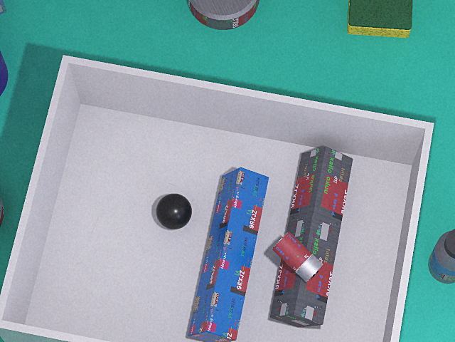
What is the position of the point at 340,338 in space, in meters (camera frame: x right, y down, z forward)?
(0.123, 0.180, 1.453)

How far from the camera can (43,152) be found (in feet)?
4.594

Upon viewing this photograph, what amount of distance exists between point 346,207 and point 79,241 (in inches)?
11.81

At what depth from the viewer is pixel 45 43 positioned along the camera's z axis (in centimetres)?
157.2

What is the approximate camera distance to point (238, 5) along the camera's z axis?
1.547 metres

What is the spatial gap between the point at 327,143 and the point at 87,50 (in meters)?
0.303

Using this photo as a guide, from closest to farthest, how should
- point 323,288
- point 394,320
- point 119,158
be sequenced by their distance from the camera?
point 394,320
point 323,288
point 119,158

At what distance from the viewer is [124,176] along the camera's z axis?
1.515 metres

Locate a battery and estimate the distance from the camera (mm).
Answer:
(297, 256), 1396 mm

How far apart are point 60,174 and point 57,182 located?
0.039 ft

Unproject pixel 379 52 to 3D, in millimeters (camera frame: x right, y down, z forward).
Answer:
(178, -138, 1565)

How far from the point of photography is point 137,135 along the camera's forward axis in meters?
1.530

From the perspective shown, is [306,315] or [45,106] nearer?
[306,315]

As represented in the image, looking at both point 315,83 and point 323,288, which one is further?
point 315,83

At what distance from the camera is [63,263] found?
4.863 feet

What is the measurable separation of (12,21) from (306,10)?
347 millimetres

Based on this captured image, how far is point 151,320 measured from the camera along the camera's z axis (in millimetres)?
1461

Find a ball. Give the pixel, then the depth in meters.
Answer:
(173, 211), 1.460 meters

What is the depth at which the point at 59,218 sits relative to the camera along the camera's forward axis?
149.9cm
